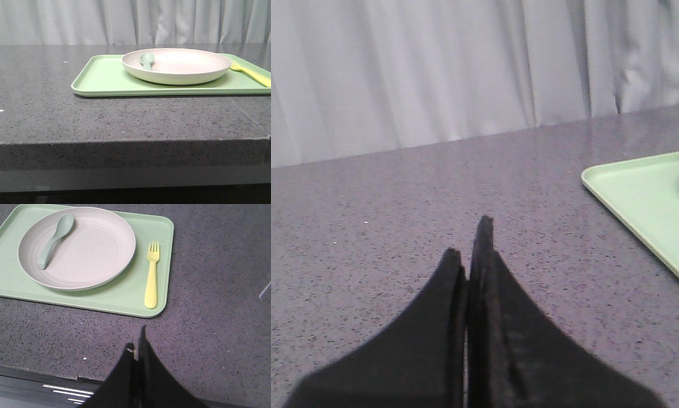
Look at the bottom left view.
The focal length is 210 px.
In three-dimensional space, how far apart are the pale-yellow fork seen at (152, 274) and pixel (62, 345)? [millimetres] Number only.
200
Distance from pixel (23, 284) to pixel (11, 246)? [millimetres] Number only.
112
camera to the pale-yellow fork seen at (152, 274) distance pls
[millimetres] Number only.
394
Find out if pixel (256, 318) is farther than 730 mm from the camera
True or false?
False
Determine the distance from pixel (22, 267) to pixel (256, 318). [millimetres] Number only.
414
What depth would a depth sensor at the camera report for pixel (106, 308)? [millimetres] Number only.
357
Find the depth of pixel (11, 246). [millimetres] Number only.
445
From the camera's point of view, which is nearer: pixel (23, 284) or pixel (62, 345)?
pixel (62, 345)
